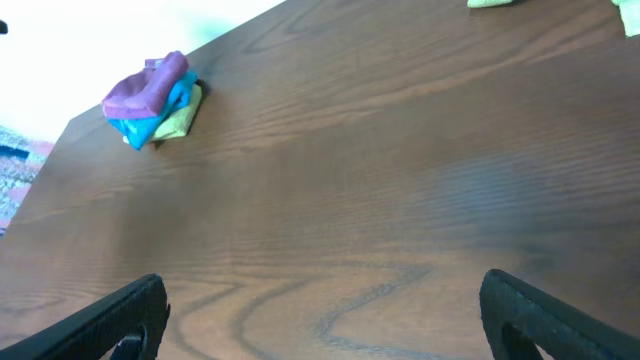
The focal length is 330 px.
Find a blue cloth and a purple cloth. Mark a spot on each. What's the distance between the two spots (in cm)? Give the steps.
Blue cloth: at (136, 129), depth ≈ 54.2 cm
Purple cloth: at (134, 101), depth ≈ 52.3 cm
Offset across the image ≈ 4.3 cm
Depth offset = 54.2 - 52.3 = 1.9 cm
Distance = sqrt(offset across the image^2 + depth offset^2) = sqrt(4.3^2 + 1.9^2) = 4.7 cm
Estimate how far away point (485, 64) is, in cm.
31.9
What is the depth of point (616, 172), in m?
0.224
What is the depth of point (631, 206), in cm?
21.1
